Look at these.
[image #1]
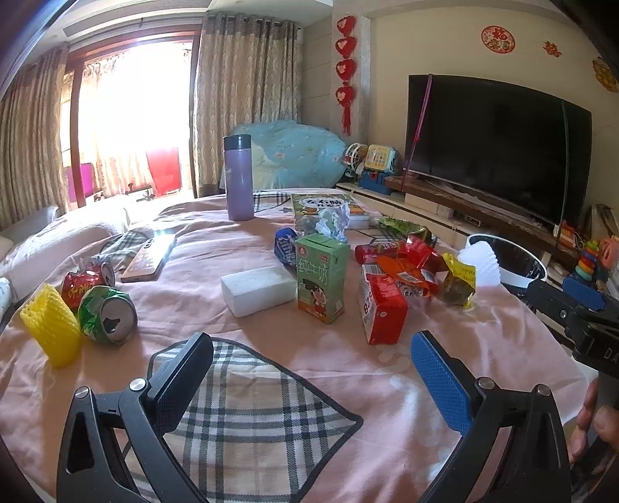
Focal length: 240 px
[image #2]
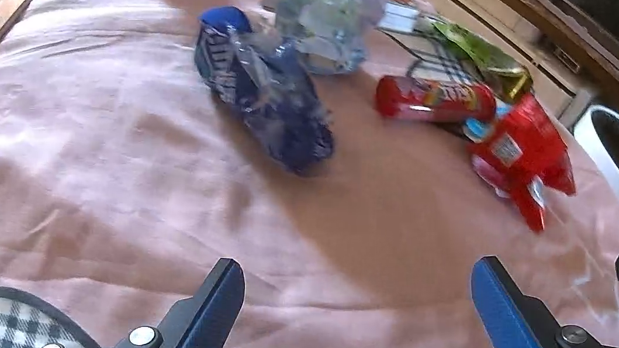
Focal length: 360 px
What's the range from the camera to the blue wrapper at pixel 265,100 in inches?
8.4 in

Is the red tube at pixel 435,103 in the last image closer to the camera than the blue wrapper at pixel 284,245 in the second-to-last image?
yes

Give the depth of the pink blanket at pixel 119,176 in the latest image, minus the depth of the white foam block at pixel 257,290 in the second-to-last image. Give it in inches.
-4.4 in

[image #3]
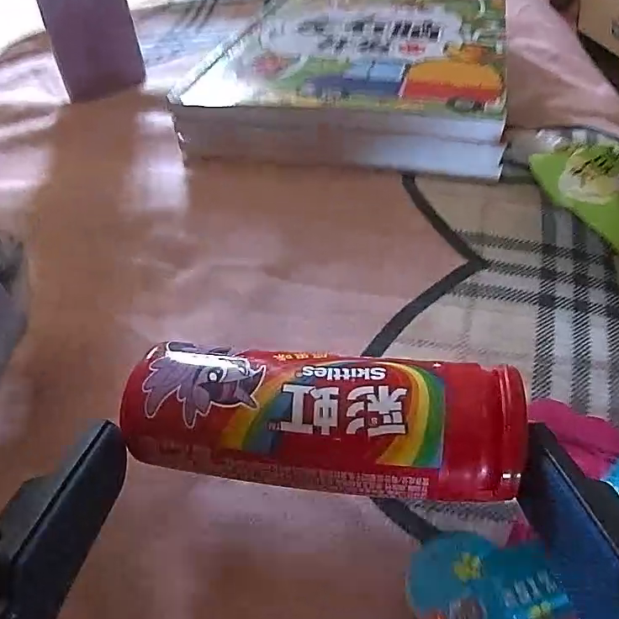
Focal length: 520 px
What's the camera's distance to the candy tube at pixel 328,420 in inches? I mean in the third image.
4.0 in

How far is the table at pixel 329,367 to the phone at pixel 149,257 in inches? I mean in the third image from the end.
16.3 in

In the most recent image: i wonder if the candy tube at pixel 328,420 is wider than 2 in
no

